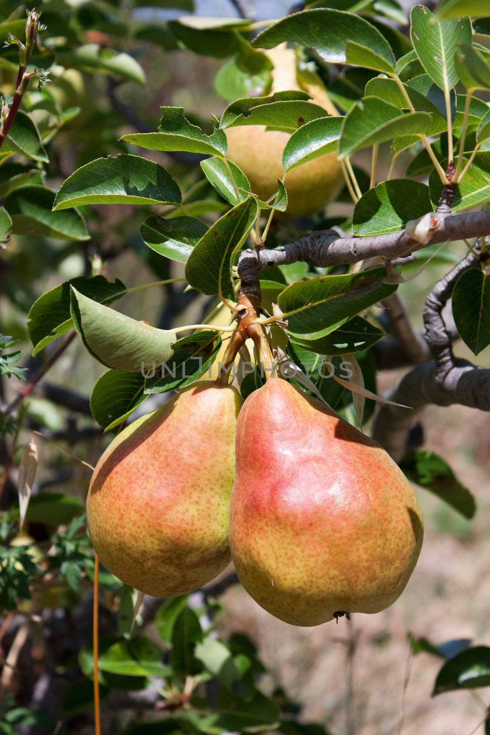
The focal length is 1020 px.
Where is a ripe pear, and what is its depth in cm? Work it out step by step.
Pixel: (317, 512)
Opposite edges: (267, 382), (359, 612)
Apparent size = √((359 − 267)² + (612 − 382)²) = 248 px
Physical size ≈ 9.8 cm
Distance from the camera = focal length × physical size ÷ apparent size = 1020 × 9.8 ÷ 248 = 40.3 cm
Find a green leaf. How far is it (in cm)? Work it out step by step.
Pixel: (328, 35)
Opposite edges: (258, 34), (388, 42)
Apparent size = √((388 − 258)² + (42 − 34)²) = 130 px
Physical size ≈ 5.8 cm
Distance from the camera = focal length × physical size ÷ apparent size = 1020 × 5.8 ÷ 130 = 45.5 cm
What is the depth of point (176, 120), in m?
0.452
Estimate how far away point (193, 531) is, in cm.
42.7
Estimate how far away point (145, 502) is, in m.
0.425
